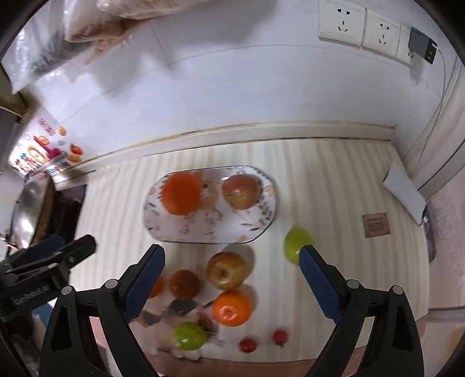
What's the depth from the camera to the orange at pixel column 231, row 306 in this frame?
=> 9.4 in.
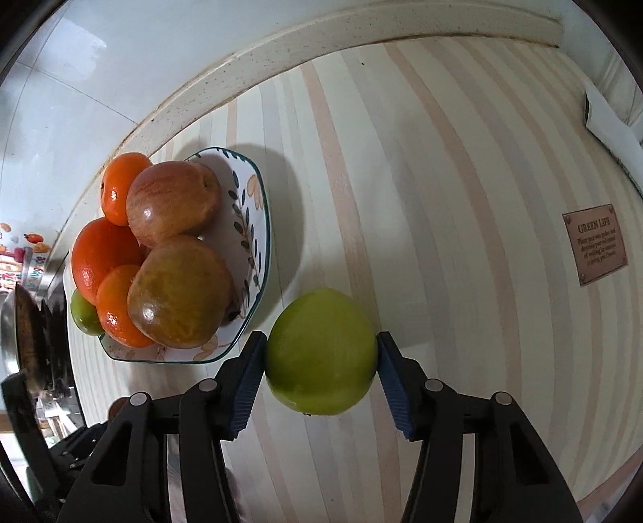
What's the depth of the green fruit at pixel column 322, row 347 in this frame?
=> 3.7 in.
